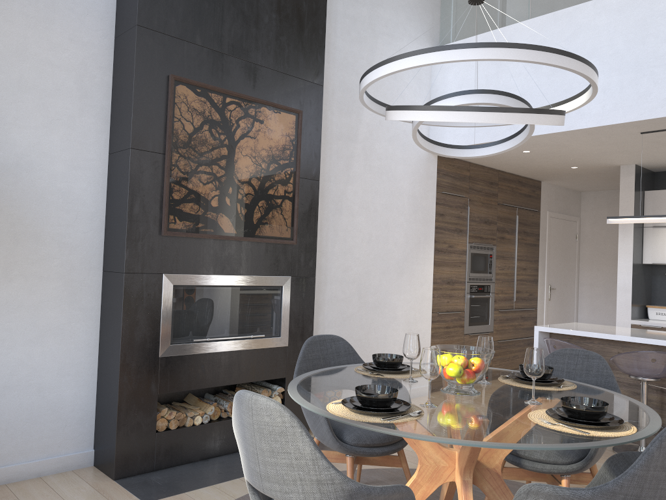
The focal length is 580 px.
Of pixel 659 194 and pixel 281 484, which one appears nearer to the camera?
pixel 281 484

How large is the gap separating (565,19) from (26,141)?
168 inches

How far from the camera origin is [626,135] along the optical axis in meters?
4.90

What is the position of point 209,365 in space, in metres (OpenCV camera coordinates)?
(-0.81, 0.75, 3.77)

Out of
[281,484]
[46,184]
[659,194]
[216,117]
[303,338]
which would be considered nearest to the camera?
[281,484]

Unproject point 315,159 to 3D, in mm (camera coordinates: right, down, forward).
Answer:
(-131, -691, 4393)

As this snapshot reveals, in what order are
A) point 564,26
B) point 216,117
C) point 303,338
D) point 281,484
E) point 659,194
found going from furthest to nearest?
point 659,194, point 564,26, point 303,338, point 216,117, point 281,484

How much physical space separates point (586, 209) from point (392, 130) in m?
4.18

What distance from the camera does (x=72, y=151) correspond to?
348cm

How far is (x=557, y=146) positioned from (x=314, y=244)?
264cm

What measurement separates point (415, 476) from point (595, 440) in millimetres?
866

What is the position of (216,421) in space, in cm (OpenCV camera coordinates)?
(-77, 114, 383)

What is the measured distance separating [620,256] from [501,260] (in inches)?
50.0

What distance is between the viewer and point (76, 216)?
3.50 m

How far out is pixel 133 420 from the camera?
342 cm

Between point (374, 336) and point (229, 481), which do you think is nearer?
point (229, 481)

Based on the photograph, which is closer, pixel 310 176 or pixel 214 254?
pixel 214 254

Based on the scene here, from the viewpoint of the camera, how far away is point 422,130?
580 cm

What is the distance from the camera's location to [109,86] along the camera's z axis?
3628 millimetres

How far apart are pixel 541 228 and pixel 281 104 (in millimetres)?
4626

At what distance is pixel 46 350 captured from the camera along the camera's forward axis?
339cm

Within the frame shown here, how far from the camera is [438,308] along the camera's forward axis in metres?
6.00

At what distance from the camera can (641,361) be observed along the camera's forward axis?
4.11m
